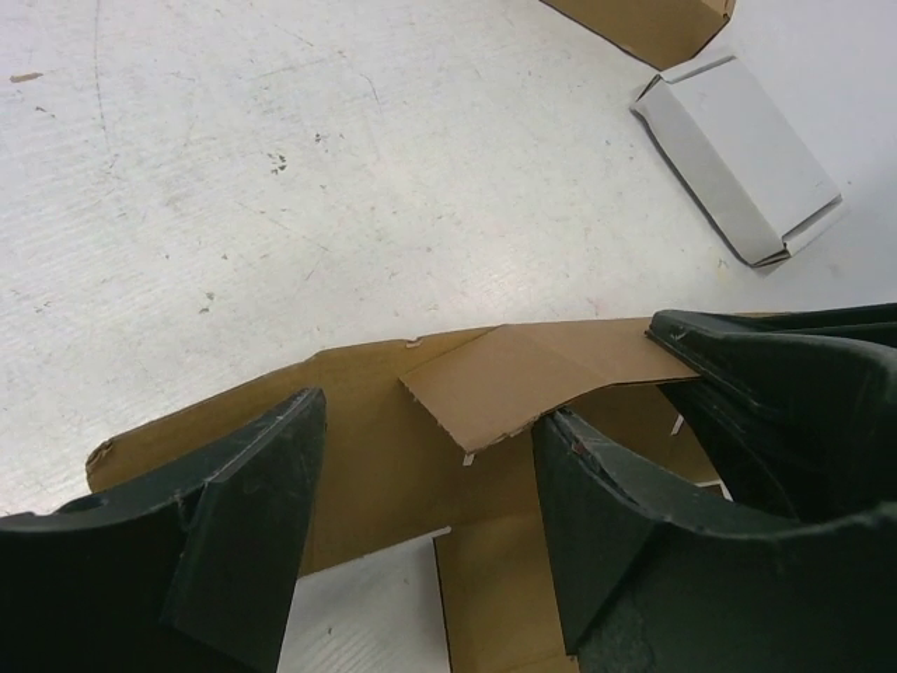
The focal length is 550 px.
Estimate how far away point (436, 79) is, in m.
0.314
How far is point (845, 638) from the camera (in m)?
0.036
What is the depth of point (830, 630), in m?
0.038
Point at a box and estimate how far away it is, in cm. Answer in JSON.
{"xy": [767, 195], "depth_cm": 33.0}
